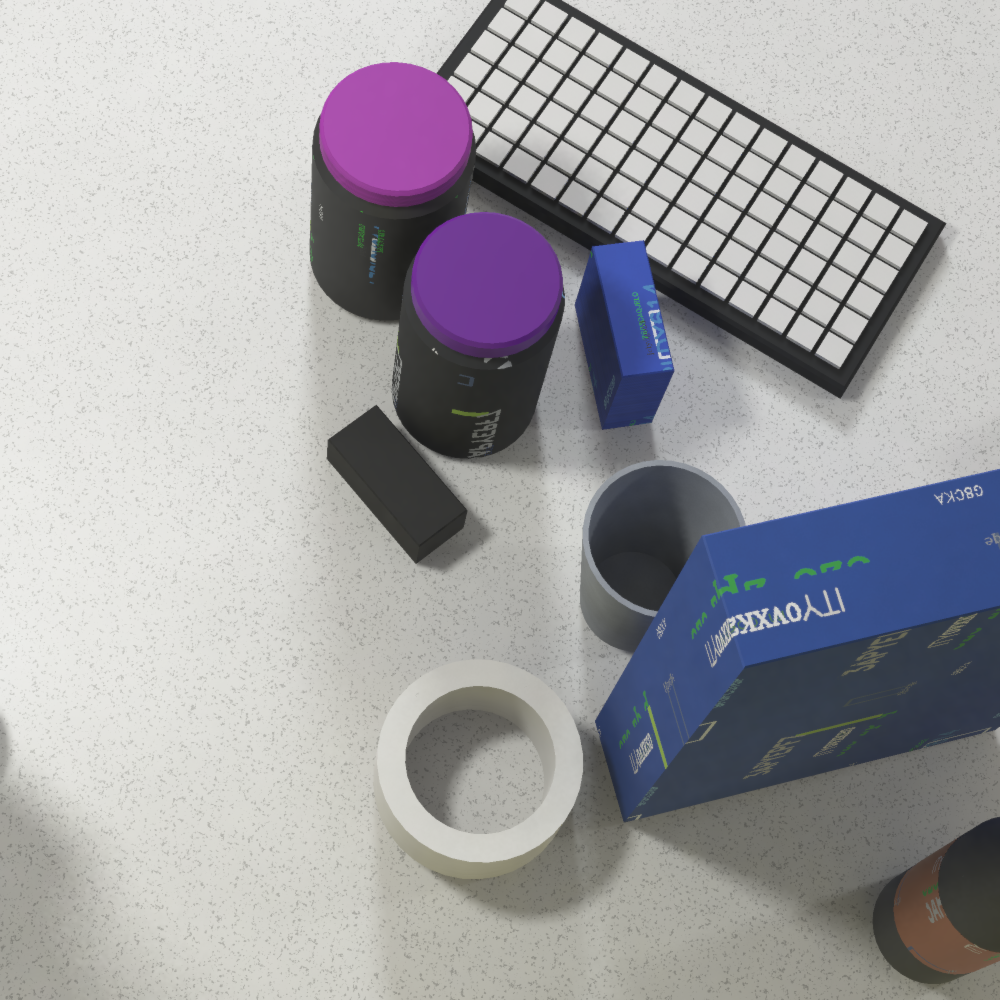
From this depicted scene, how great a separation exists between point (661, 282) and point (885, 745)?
29.6 centimetres

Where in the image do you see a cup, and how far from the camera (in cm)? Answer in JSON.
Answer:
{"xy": [645, 543], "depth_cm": 111.8}

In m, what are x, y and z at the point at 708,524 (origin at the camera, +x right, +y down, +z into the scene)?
(0.108, 0.013, 1.066)

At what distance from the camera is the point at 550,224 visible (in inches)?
46.94

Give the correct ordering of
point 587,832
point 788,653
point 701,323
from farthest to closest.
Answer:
point 701,323 > point 587,832 > point 788,653

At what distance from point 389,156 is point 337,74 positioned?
20.3cm

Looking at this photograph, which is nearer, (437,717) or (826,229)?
(437,717)

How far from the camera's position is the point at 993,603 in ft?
2.682

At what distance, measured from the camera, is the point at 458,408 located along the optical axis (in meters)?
1.071

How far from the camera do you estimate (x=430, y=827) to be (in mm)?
1020

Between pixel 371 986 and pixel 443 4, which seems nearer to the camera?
pixel 371 986

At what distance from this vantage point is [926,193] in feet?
4.035

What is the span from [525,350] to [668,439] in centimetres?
16.2

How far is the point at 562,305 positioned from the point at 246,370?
0.207 meters

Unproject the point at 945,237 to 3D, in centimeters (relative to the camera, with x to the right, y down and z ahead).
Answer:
(26.4, -15.6, 122.1)

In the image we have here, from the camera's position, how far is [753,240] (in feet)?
3.897

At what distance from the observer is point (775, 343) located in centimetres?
117.0

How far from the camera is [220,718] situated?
3.534 feet
